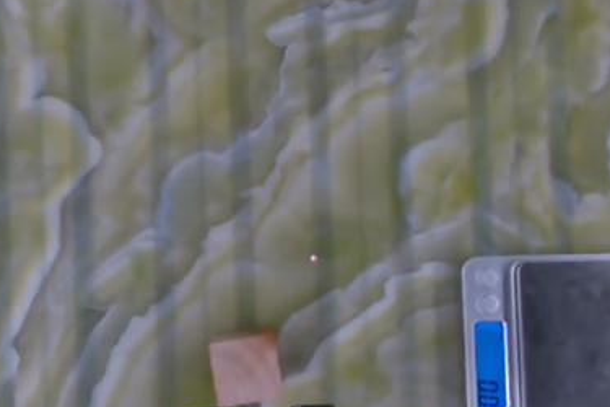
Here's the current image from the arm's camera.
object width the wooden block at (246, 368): 2.9 centimetres.
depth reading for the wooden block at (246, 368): 33.5 centimetres.
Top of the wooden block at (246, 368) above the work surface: 3.0 centimetres.
